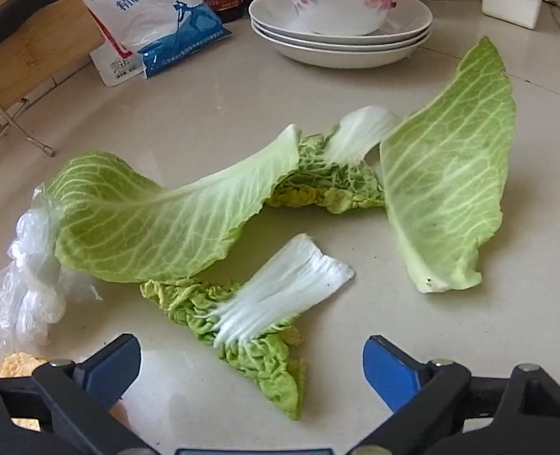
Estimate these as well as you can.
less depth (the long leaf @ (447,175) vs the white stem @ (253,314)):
the white stem
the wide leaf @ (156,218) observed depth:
22.2 cm
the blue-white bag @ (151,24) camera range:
35.8 cm
